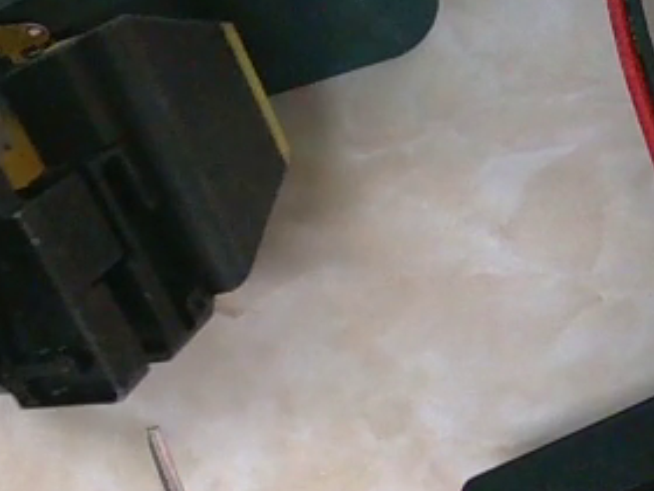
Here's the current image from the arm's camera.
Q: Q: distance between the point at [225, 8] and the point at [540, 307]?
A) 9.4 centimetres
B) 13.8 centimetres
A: A) 9.4 centimetres
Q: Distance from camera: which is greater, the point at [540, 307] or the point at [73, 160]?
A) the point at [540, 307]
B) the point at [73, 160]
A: A) the point at [540, 307]
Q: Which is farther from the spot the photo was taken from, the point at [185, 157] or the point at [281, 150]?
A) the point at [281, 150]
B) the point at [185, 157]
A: A) the point at [281, 150]
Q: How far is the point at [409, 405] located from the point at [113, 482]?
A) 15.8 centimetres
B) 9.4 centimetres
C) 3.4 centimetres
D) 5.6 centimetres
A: B) 9.4 centimetres
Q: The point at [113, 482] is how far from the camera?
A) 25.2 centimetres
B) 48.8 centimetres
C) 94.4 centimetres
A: A) 25.2 centimetres
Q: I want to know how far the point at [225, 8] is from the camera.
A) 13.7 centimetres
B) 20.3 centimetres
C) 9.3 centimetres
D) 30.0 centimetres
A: B) 20.3 centimetres
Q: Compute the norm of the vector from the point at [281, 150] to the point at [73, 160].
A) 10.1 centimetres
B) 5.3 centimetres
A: B) 5.3 centimetres
